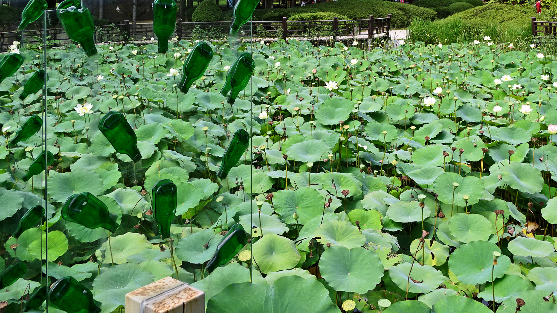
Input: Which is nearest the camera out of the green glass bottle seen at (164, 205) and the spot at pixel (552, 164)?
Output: green glass bottle seen at (164, 205)
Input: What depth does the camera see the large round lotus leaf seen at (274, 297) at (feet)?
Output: 8.4
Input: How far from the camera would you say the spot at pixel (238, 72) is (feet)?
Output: 8.0
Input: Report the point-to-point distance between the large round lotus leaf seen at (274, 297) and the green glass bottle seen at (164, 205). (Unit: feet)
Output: 2.2
